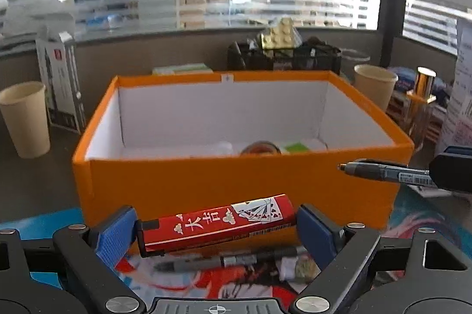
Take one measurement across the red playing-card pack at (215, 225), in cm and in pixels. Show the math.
Actual size: about 1.7 cm
Edge pixels: (212, 208), (219, 244)
Size in the image = sqrt((219 - 212)^2 + (244 - 208)^2) = 37 px
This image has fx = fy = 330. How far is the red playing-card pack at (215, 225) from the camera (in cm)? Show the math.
Depth = focal length * actual size / size in the image = 330 * 1.7 / 37 = 15.2 cm
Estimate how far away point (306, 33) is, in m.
0.609
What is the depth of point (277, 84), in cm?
41.3
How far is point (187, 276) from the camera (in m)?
0.252
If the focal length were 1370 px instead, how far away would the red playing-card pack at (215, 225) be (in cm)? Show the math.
Depth = focal length * actual size / size in the image = 1370 * 1.7 / 37 = 62.9 cm
